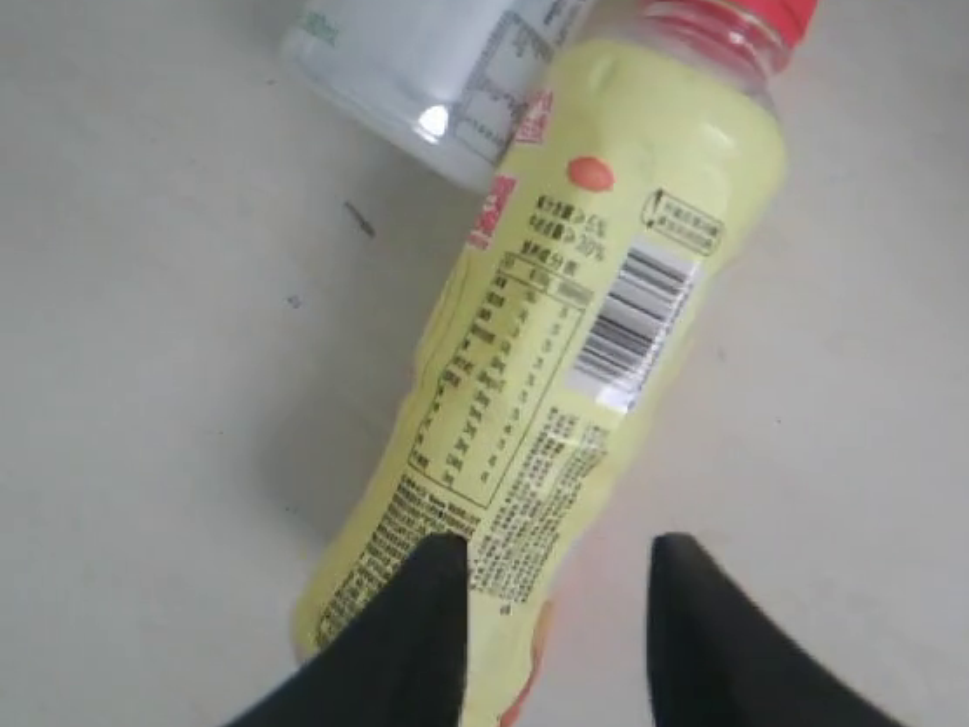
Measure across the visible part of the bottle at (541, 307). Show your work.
Physical span ≈ 5.9 cm
Endpoints: (456, 266), (675, 374)
Span in pixels = √((675 - 456)² + (374 - 266)²) = 244 px
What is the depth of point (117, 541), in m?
0.279
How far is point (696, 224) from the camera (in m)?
0.190
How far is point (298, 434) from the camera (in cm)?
26.9
